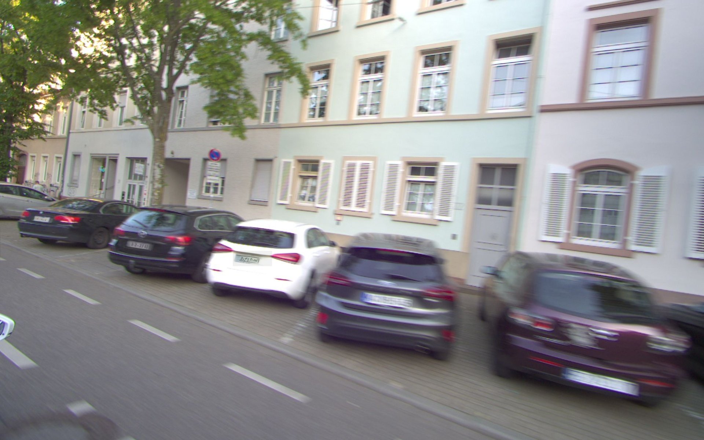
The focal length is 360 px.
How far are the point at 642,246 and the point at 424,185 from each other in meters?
5.43

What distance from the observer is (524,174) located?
9.26 meters

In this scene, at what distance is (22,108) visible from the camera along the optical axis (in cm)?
1540

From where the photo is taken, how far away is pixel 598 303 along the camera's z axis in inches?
155

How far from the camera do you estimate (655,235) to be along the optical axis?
7.84 meters

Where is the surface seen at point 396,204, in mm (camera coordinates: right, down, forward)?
(1315, -747, 11059)

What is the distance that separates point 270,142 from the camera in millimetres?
13961

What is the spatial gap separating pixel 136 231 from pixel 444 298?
19.0ft

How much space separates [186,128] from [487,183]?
13.7 m

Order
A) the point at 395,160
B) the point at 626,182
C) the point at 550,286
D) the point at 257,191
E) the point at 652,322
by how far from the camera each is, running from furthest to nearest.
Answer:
the point at 257,191 → the point at 395,160 → the point at 626,182 → the point at 550,286 → the point at 652,322

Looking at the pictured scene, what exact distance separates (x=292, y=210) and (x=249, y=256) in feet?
24.3

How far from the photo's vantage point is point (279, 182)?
1351 cm

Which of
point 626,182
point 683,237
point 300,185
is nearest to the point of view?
point 683,237

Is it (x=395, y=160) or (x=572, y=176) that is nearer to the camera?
(x=572, y=176)

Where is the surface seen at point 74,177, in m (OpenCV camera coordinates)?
(-17.73, -3.20, 22.95)

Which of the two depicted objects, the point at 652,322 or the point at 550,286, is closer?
the point at 652,322

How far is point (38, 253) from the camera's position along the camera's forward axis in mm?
8866

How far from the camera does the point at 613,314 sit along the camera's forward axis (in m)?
3.66

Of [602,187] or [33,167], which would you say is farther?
[33,167]

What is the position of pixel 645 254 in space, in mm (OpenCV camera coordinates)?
(6437, 527, 7968)

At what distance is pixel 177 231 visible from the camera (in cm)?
683

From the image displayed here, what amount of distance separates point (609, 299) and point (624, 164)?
5.68 m

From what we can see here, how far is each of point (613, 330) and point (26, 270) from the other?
9.51 metres
